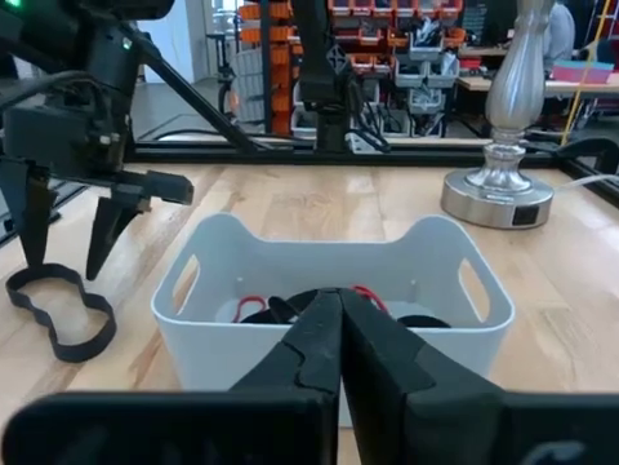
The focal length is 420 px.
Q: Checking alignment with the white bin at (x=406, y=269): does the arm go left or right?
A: Right.
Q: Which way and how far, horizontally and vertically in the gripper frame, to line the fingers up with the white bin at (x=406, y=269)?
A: 7.3 centimetres to the right, 8.2 centimetres down.
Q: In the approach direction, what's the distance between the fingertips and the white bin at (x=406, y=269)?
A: 19.4 centimetres.
